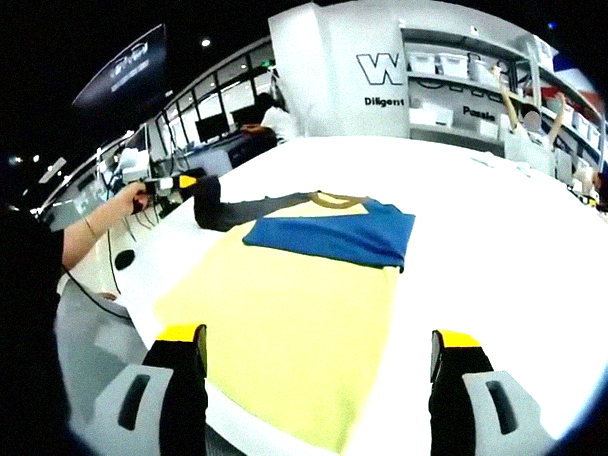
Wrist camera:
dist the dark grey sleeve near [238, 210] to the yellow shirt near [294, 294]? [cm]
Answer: 30.3 cm
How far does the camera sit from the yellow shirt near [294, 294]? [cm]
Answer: 26.4 cm
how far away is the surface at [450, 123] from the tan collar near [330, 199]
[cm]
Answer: 208.6 cm
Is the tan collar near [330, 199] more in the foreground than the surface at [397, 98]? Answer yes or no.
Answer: yes
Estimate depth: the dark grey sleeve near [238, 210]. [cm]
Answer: 47.4 cm
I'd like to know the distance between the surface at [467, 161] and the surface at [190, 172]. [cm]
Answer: 286.2 cm
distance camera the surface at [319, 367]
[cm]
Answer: 18.1 cm
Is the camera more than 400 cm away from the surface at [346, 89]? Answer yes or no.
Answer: no
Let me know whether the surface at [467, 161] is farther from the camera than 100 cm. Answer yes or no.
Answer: no
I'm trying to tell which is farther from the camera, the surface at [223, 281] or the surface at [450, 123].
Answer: the surface at [450, 123]
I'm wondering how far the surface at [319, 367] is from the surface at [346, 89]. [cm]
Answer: 282.1 cm
